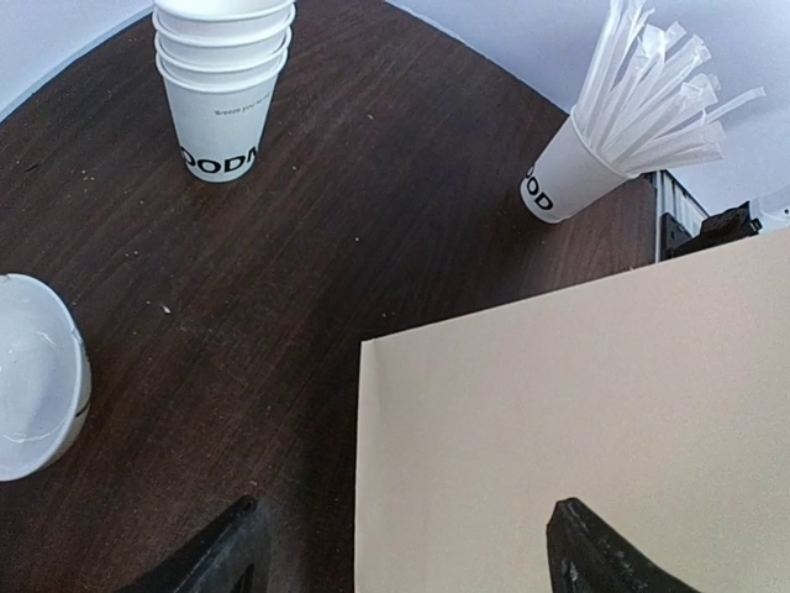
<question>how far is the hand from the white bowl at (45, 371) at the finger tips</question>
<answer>The gap is 26 centimetres.</answer>
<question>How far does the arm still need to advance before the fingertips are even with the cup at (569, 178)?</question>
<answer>I'd say 31 centimetres.</answer>
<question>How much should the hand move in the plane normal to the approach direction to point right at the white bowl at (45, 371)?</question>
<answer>Shift 23 centimetres left and 3 centimetres down.</answer>
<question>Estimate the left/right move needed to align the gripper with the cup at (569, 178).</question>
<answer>Should be 15 centimetres right.</answer>
